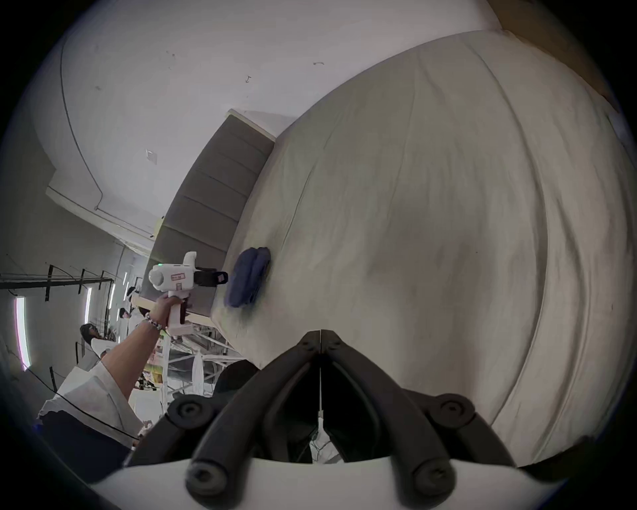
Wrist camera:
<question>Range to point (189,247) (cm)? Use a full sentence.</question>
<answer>Point (189,247) is at a depth of 72.7cm.</answer>
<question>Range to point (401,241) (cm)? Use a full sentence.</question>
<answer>Point (401,241) is at a depth of 23.7cm.</answer>
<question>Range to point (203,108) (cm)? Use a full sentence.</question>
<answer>Point (203,108) is at a depth of 85.7cm.</answer>
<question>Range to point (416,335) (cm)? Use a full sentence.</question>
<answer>Point (416,335) is at a depth of 18.0cm.</answer>
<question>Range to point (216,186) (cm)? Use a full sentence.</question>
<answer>Point (216,186) is at a depth of 82.5cm.</answer>
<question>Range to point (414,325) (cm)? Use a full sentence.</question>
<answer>Point (414,325) is at a depth of 18.6cm.</answer>
